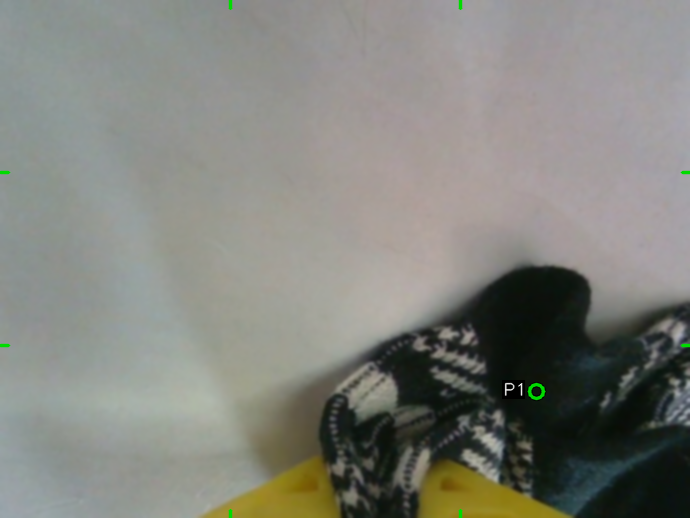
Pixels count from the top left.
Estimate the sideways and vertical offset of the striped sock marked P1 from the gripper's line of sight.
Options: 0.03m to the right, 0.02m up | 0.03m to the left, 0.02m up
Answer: 0.03m to the right, 0.02m up
